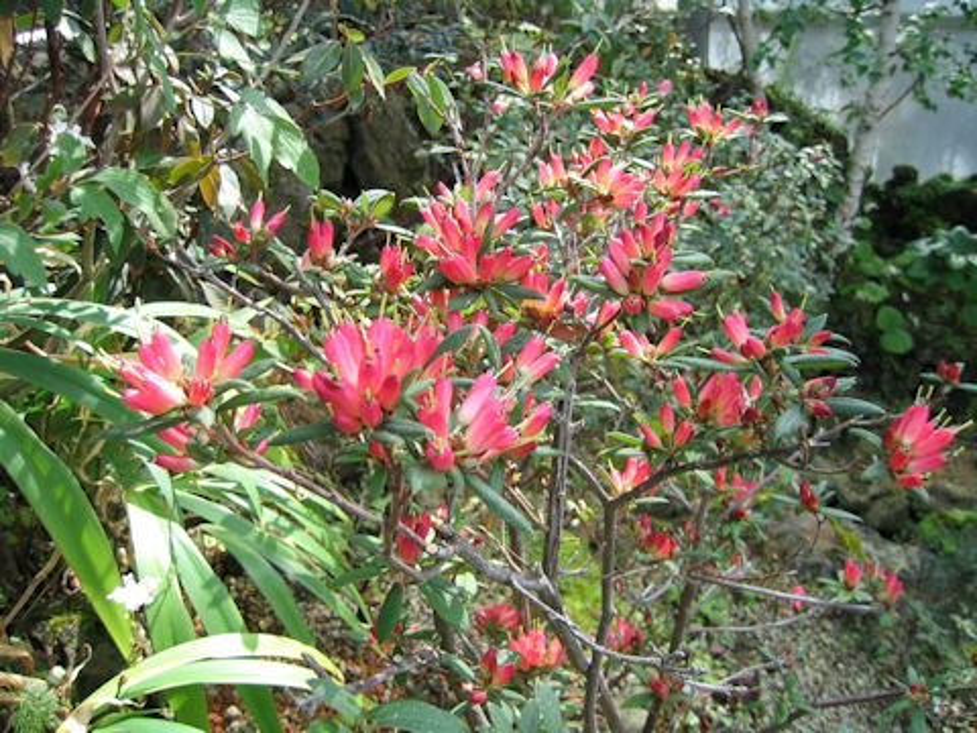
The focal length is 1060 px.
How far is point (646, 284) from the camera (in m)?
0.787
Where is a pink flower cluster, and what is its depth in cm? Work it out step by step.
Pixel: (369, 371)
Endpoints: (322, 402), (432, 326)
Size in pixels = sqrt((432 - 322)^2 + (402 - 326)^2) = 134 px
True size: about 8.3 cm
Distance = focal length * true size / size in pixels = 1060 * 8.3 / 134 = 65.7 cm
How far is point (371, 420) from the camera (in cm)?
64.8
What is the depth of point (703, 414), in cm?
86.5
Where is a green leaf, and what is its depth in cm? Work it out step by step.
Pixel: (269, 550)
Endpoints: (182, 491), (359, 622)
Size in pixels = sqrt((359 - 182)^2 + (622 - 491)^2) = 220 px
True size: about 20.6 cm
Distance = focal length * true size / size in pixels = 1060 * 20.6 / 220 = 99.3 cm
